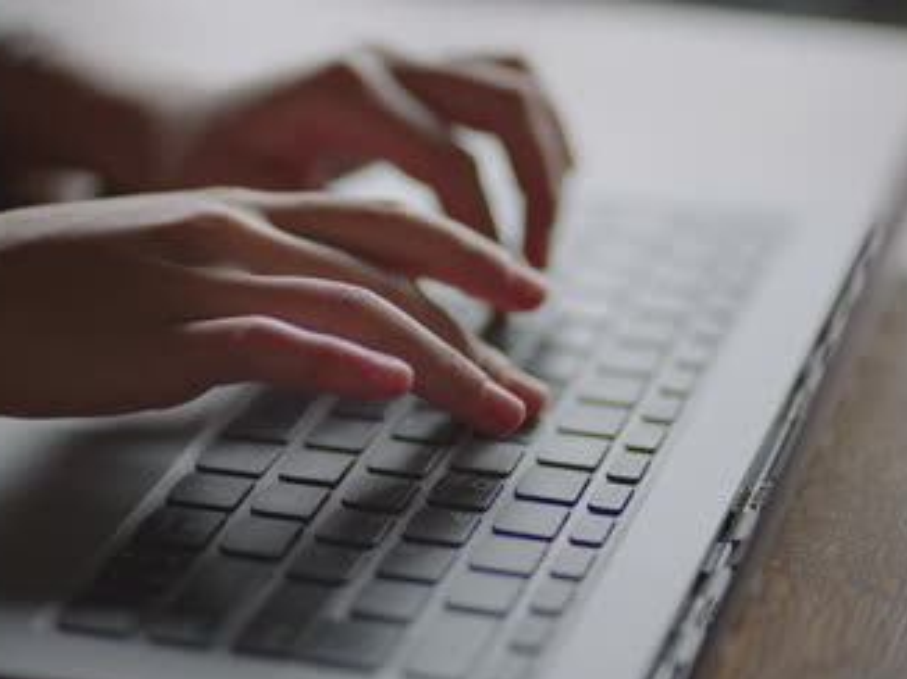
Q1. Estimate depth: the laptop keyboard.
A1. 56.3 cm

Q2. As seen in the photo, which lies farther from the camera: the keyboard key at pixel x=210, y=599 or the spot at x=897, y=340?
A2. the spot at x=897, y=340

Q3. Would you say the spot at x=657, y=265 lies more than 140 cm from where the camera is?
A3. no

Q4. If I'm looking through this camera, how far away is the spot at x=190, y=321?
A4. 59.5 cm

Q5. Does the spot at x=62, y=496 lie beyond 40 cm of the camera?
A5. yes

